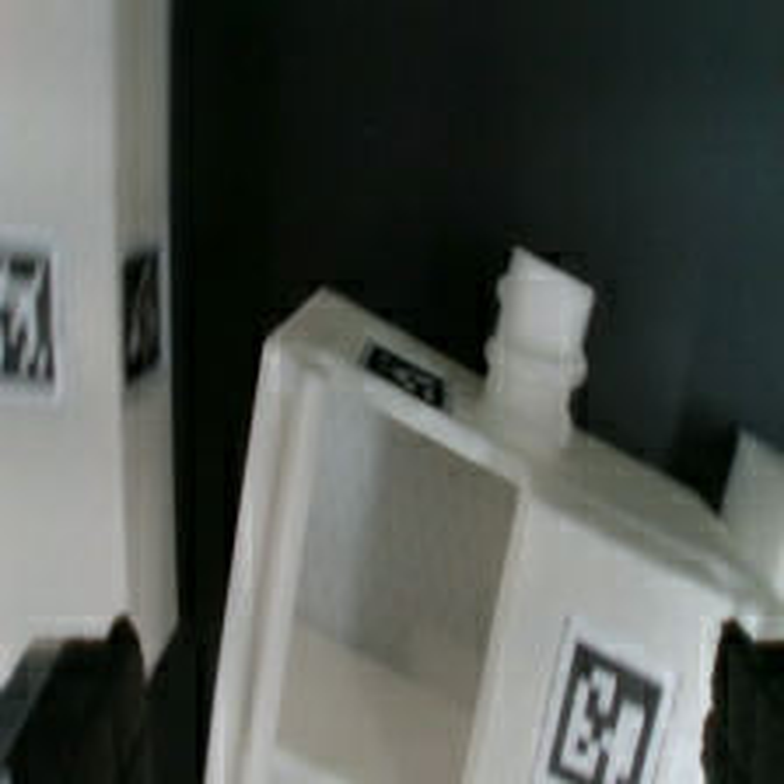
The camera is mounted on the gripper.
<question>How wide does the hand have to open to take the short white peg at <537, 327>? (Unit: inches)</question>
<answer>0.9 inches.</answer>
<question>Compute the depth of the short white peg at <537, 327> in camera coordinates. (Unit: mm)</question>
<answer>132 millimeters.</answer>
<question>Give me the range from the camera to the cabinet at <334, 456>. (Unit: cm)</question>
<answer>17.9 centimeters.</answer>
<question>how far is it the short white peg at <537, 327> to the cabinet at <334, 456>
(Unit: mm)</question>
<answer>75 millimeters.</answer>
